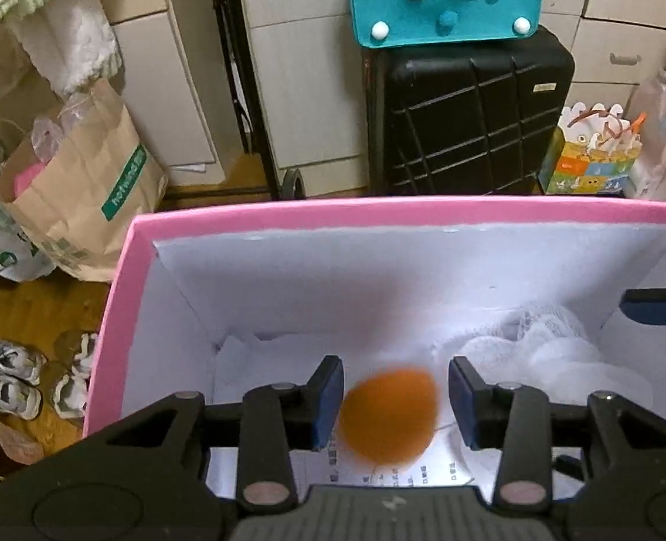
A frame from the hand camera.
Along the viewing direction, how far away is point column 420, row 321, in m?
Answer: 0.172 m.
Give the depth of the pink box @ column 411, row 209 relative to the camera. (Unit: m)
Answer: 0.121 m.
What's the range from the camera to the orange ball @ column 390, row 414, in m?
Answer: 0.142 m.
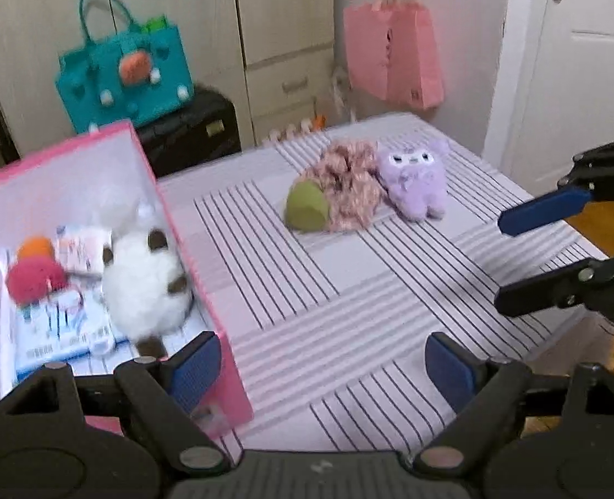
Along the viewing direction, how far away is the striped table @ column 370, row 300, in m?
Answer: 0.329 m.
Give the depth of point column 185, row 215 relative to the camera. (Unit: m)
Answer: 0.418 m.
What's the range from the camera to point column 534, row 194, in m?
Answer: 1.165 m.
